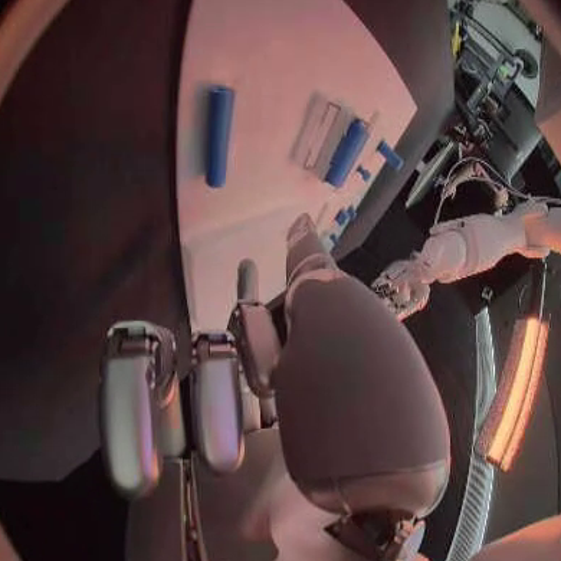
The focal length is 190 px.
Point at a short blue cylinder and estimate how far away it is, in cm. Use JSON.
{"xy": [356, 137], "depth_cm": 15.4}
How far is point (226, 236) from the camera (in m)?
0.177
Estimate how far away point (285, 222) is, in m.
0.237
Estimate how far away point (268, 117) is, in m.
0.114
